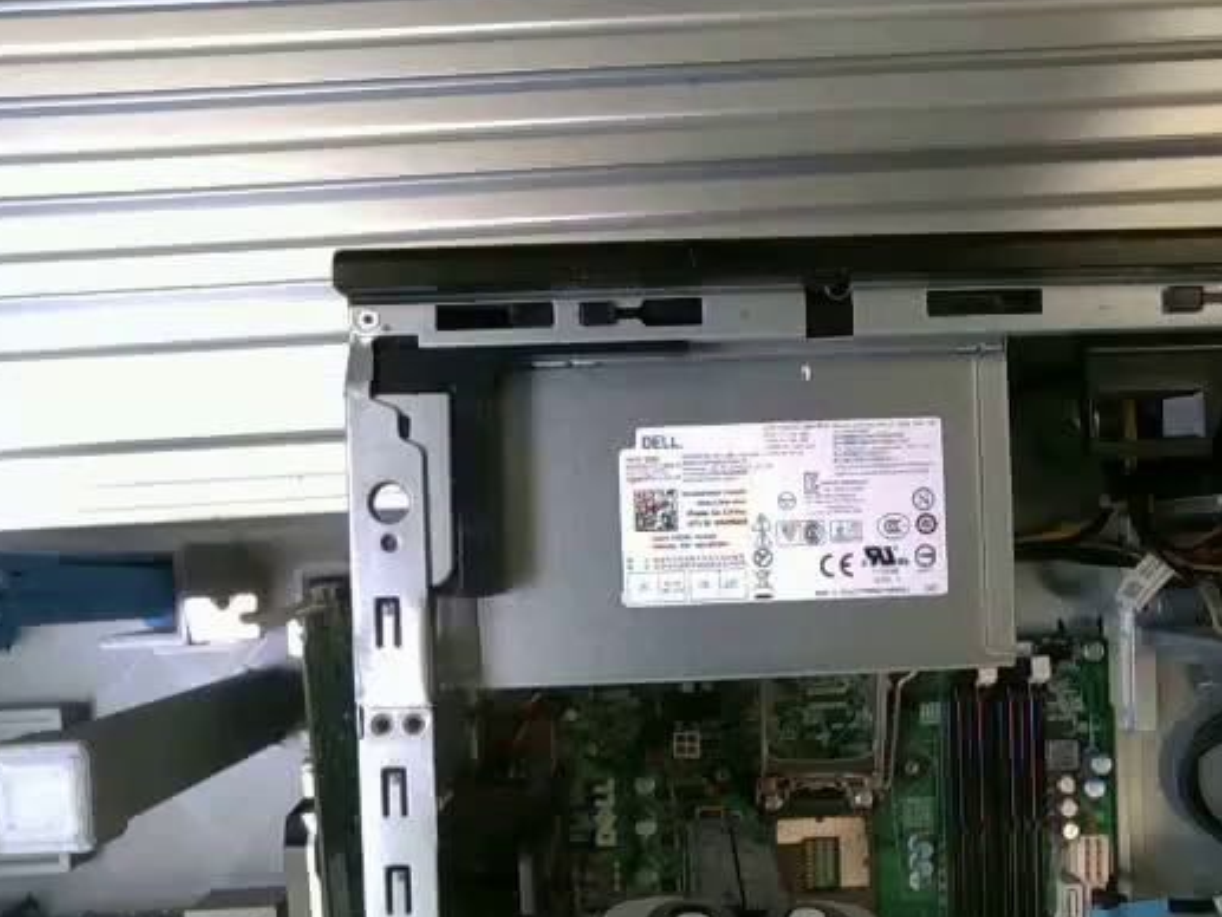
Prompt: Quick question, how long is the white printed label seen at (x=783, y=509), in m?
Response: Looks like 0.077 m.

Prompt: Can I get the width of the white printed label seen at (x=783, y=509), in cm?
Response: 4.2 cm

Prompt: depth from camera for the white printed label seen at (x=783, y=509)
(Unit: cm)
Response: Estimated at 22.4 cm.

